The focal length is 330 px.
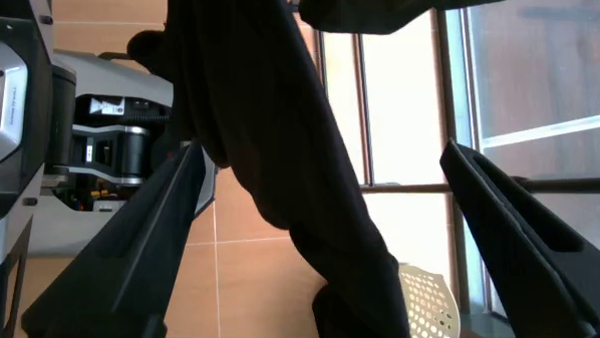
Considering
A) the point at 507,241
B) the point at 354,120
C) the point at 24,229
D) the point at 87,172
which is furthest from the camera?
the point at 354,120

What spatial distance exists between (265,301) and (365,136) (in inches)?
28.19

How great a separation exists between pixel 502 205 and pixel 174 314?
1268 mm

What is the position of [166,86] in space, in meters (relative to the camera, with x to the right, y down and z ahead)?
(-0.390, -0.240, 0.942)

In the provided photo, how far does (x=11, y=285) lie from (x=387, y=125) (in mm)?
1141

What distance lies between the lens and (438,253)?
124.7cm

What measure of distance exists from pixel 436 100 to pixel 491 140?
10.60 inches

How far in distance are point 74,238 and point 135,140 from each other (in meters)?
0.31

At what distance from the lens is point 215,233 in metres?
1.18

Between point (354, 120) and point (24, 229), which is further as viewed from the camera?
point (354, 120)

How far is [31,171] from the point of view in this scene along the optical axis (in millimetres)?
388

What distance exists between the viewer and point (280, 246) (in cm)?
123.4

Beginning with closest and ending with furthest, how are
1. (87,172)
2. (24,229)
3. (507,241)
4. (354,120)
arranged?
1. (507,241)
2. (24,229)
3. (87,172)
4. (354,120)

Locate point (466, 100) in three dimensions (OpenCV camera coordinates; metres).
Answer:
(0.655, -0.270, 1.274)

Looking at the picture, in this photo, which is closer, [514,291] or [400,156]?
[514,291]

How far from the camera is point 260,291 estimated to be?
1.20m

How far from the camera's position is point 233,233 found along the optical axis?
1.20 meters

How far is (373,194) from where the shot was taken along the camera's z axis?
121.9cm

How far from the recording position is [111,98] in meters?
0.92

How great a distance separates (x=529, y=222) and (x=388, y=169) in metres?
1.17

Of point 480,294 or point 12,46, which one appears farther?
point 480,294

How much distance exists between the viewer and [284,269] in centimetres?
122.5

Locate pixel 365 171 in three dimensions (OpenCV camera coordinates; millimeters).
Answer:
(247, 7, 1224)
